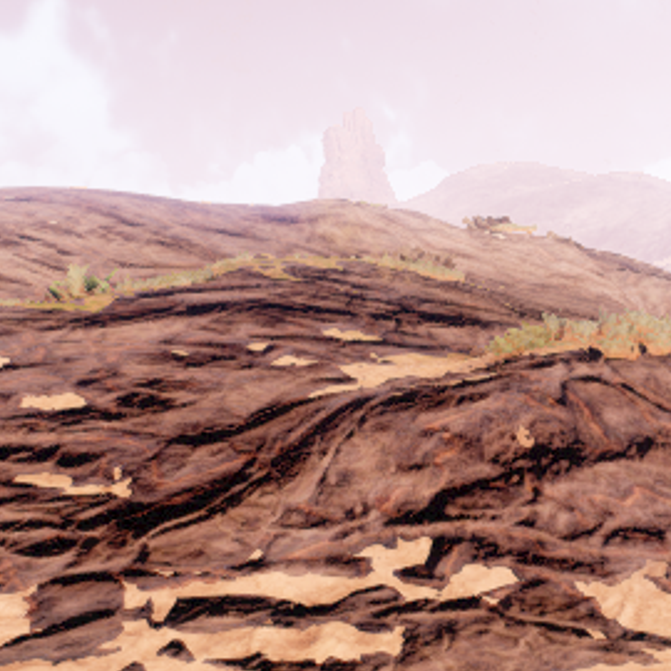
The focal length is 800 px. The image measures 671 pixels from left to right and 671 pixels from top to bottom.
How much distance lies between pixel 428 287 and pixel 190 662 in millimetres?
7452

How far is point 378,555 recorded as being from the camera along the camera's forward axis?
4.13 m

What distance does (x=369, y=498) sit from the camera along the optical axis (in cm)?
456

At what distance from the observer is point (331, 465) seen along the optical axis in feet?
16.1

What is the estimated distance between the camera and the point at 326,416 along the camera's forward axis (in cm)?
543

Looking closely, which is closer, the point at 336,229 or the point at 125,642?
the point at 125,642

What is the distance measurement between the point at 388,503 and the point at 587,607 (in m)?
1.31

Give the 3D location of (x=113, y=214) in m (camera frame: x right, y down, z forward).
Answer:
(-3.37, -2.00, 13.68)

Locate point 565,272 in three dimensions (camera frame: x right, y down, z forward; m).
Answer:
(5.06, -1.37, 16.78)

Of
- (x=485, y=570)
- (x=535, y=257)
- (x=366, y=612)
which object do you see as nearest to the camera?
(x=366, y=612)

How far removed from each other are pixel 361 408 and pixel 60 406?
224 centimetres

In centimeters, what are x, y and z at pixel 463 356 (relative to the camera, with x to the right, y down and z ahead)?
(126, 19, 763)

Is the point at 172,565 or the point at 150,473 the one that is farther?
the point at 150,473

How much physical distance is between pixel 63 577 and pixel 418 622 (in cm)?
176

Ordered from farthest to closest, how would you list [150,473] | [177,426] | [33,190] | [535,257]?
[535,257]
[33,190]
[177,426]
[150,473]

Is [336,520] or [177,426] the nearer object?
[336,520]

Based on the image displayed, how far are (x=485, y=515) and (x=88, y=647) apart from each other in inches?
73.0

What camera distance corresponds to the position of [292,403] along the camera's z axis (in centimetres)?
588

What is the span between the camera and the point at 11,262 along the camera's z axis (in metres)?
11.5

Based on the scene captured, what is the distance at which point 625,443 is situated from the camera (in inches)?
185

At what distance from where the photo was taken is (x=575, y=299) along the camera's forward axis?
546 inches

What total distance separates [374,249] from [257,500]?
10458mm

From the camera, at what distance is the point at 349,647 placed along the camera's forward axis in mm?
3354
